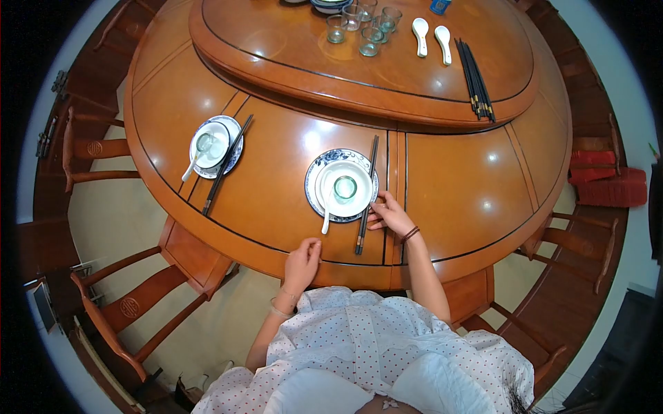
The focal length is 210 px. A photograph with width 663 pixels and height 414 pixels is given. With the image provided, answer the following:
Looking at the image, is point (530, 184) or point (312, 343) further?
point (530, 184)

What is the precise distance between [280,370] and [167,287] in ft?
2.904

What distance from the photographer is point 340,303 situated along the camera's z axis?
39.9 cm

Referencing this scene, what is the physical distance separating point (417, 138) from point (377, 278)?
36.2 cm

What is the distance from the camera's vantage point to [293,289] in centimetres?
38.1

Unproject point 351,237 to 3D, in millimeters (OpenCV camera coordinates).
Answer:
(20, 59, 492)

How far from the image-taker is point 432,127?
1.521 feet

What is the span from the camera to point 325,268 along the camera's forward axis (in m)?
0.482

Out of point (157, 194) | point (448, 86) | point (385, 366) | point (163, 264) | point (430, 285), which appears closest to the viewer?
point (385, 366)

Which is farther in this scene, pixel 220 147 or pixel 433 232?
pixel 433 232

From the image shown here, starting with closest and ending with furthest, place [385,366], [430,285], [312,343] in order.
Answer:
[385,366], [312,343], [430,285]

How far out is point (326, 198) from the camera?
43.9cm

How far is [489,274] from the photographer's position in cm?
89.4

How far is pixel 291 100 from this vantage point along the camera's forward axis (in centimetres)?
44.1

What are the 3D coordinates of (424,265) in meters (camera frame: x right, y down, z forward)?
(0.156, 0.104, 0.378)

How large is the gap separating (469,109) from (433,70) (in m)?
0.134

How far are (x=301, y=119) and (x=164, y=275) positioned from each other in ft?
3.077

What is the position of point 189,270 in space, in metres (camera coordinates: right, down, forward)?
(-0.741, 0.286, 0.797)

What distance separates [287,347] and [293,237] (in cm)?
29.9

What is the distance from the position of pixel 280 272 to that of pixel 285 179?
0.752 ft

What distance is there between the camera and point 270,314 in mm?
359

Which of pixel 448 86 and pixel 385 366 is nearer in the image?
pixel 385 366

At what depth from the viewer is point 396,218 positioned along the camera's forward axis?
40.8cm
